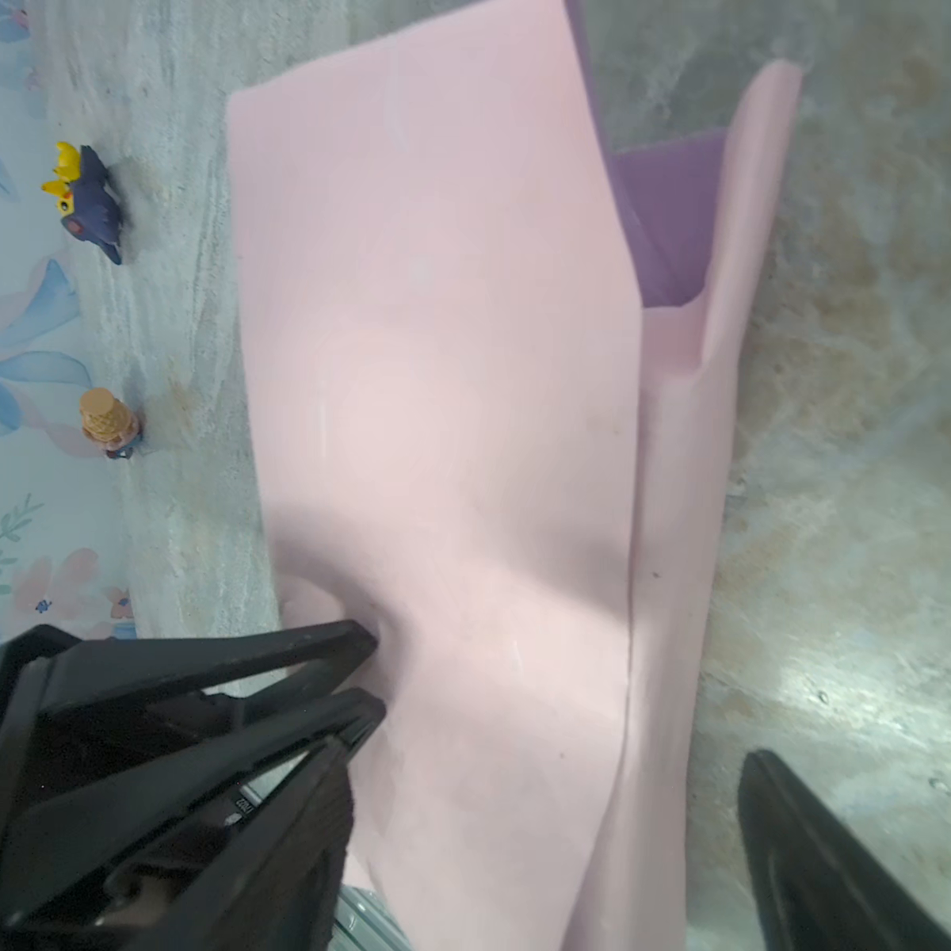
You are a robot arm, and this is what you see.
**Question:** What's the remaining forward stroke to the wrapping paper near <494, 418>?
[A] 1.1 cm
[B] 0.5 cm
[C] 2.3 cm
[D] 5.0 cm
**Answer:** D

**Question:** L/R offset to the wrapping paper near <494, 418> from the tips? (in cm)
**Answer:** 1.4 cm to the left.

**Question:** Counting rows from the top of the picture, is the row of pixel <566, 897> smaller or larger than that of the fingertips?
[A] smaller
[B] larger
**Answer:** B

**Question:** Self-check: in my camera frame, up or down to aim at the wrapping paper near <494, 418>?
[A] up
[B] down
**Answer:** A

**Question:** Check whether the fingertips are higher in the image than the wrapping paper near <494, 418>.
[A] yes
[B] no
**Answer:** B

